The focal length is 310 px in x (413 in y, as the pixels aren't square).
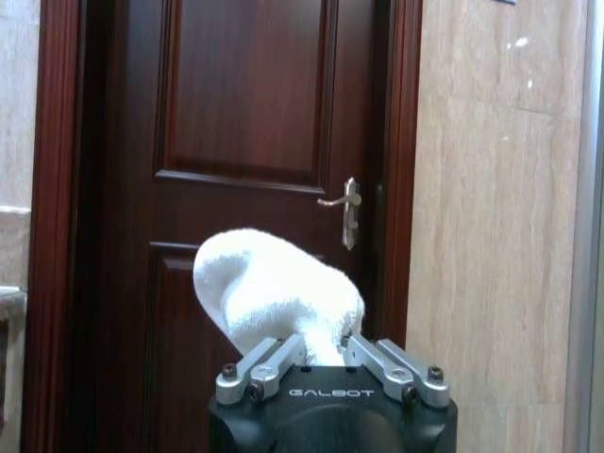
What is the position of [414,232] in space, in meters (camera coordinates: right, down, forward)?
(0.264, 0.010, 0.761)

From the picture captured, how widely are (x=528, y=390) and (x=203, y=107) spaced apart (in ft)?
3.309

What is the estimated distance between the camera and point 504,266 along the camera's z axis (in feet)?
2.624

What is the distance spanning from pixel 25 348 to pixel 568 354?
1293 millimetres

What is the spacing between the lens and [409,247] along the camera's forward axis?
28.92 inches

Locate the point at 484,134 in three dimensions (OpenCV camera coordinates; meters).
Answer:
(0.456, -0.180, 0.794)

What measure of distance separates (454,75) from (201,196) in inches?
26.85

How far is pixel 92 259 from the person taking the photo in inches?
27.71

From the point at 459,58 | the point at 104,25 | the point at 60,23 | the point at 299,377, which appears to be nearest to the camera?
the point at 299,377

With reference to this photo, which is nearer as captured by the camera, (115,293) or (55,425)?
(55,425)

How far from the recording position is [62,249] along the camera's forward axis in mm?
619

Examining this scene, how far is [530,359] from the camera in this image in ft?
2.655

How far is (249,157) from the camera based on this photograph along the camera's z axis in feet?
2.594

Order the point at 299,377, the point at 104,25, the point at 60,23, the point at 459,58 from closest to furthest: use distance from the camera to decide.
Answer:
the point at 299,377 < the point at 60,23 < the point at 104,25 < the point at 459,58

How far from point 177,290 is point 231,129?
332 millimetres

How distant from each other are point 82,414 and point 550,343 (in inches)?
46.40

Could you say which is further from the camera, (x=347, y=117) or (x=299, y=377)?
(x=347, y=117)

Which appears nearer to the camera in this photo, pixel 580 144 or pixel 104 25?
pixel 104 25

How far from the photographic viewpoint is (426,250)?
30.12 inches

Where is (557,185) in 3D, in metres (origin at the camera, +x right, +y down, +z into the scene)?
(0.672, -0.084, 0.828)

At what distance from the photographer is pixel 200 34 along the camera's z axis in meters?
0.769

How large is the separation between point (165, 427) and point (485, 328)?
835mm

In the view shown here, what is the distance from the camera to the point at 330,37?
821 mm
